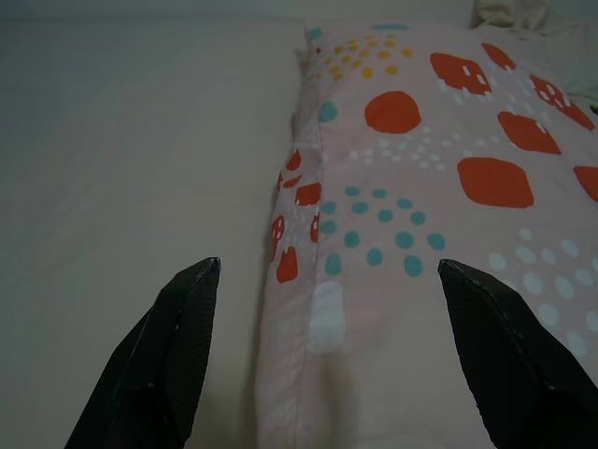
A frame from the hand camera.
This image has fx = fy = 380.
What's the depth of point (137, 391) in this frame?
about 6.4 cm
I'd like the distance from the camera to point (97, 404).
about 6.3 cm
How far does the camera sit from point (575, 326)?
about 24.3 cm
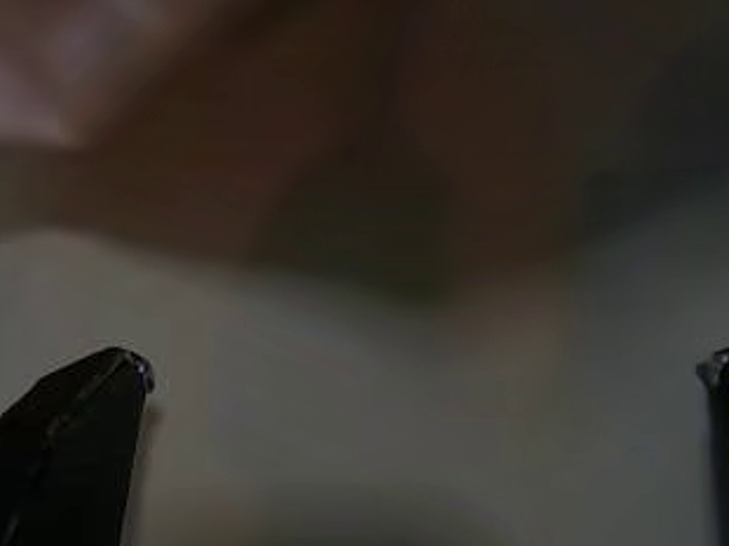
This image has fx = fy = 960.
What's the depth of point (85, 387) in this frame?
about 9.8 cm
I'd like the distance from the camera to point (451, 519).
about 10.7 cm
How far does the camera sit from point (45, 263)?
about 13.9 cm
